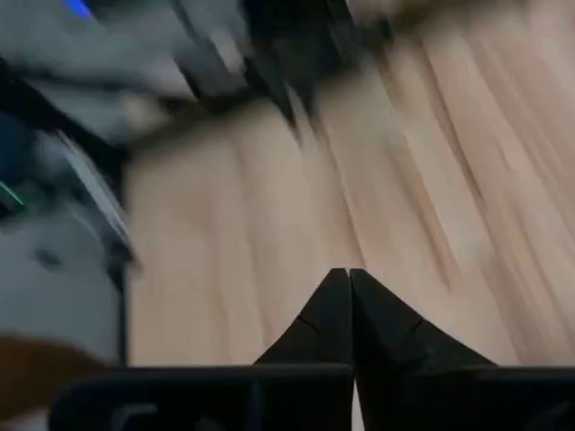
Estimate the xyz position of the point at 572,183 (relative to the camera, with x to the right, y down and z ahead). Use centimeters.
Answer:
(28.6, -3.2, 36.7)

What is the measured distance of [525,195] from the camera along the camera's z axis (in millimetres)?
382

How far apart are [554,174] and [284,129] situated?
1.072 feet

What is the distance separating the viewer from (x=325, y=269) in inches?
17.47

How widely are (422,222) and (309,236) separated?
13.2 centimetres

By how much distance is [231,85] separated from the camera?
1.910ft

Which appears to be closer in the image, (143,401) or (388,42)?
(143,401)

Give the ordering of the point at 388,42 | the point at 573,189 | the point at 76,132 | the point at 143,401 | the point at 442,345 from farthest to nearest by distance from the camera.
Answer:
1. the point at 76,132
2. the point at 388,42
3. the point at 573,189
4. the point at 442,345
5. the point at 143,401

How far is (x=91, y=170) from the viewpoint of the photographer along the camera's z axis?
0.58 m

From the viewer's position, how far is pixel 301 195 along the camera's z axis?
0.49 meters

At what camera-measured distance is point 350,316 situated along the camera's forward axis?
0.08 meters

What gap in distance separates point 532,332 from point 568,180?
0.517 feet

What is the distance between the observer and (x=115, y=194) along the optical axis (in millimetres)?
610

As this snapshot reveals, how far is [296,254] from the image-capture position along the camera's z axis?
1.527ft

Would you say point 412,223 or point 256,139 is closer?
point 412,223

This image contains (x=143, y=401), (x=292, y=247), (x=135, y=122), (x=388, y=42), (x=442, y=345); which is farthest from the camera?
(x=135, y=122)

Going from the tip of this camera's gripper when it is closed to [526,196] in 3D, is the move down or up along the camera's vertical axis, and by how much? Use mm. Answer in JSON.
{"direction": "up", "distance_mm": 39}

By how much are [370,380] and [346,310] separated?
16 millimetres

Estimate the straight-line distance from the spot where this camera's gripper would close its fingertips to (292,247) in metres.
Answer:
0.36

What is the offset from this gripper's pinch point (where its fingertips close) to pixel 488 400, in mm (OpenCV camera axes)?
(0, -1, -72)

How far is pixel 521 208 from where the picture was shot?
37.9 centimetres

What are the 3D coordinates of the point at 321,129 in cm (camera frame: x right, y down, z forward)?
(4.6, -11.2, 51.0)

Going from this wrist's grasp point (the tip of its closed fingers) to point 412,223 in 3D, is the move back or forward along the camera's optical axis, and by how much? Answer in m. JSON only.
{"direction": "forward", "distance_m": 0.313}

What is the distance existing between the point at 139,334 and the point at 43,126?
29.8cm

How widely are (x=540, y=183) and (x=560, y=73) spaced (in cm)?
13.6

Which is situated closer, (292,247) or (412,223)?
(412,223)

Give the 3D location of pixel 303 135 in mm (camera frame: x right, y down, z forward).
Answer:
(22, -106, 518)
